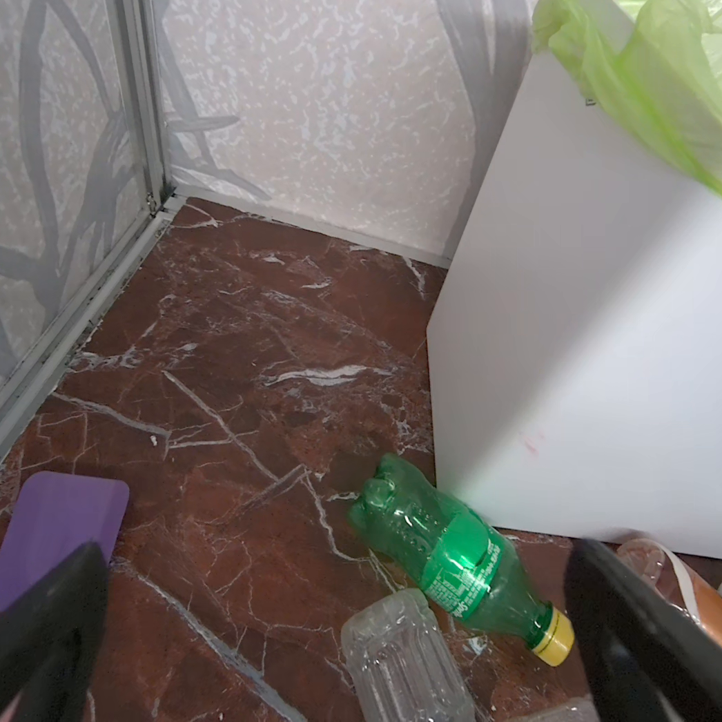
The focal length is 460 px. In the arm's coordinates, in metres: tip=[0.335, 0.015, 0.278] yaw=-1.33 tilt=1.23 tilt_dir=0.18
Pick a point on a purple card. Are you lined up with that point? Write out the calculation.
Purple card: at (65, 524)
Where the gripper would land if lowered vertically: (260, 714)
Offset right in the picture ≈ -0.143 m
Offset up in the picture ≈ 0.091 m
Picture right, in the arm's axes = (cos(yaw), sin(yaw)) = (cos(-1.33), sin(-1.33)) = (0.238, -0.971)
Picture up, in the arm's axes = (-sin(yaw), cos(yaw)) = (0.971, 0.238)
Move = offset right × picture right + offset up × picture up = -0.143 × (0.238, -0.971) + 0.091 × (0.971, 0.238) = (0.054, 0.161) m
Goal = tip + move = (0.335, 0.015) + (0.054, 0.161) = (0.389, 0.176) m
Distance to move = √(0.054² + 0.161²) = 0.170 m
Lined up (within 0.02 m)? 0.170 ≥ 0.02, so no
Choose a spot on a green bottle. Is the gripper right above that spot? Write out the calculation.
Green bottle: at (453, 564)
Where the gripper would land if lowered vertically: (260, 714)
Offset right in the picture ≈ 0.116 m
Offset up in the picture ≈ 0.067 m
Picture right, in the arm's axes = (cos(yaw), sin(yaw)) = (cos(-1.33), sin(-1.33)) = (0.238, -0.971)
Picture up, in the arm's axes = (-sin(yaw), cos(yaw)) = (0.971, 0.238)
Move = offset right × picture right + offset up × picture up = 0.116 × (0.238, -0.971) + 0.067 × (0.971, 0.238) = (0.093, -0.097) m
Goal = tip + move = (0.335, 0.015) + (0.093, -0.097) = (0.428, -0.082) m
Distance to move = √(0.093² + (-0.097)²) = 0.134 m
Lined up (within 0.02 m)? 0.134 ≥ 0.02, so no
